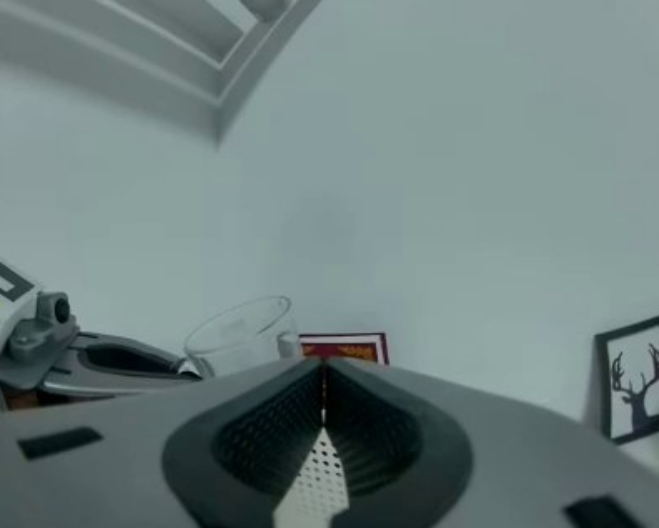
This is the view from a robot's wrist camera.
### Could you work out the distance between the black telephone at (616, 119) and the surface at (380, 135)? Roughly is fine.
not in frame

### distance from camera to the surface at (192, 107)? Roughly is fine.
~59 cm

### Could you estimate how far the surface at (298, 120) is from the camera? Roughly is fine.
~54 cm

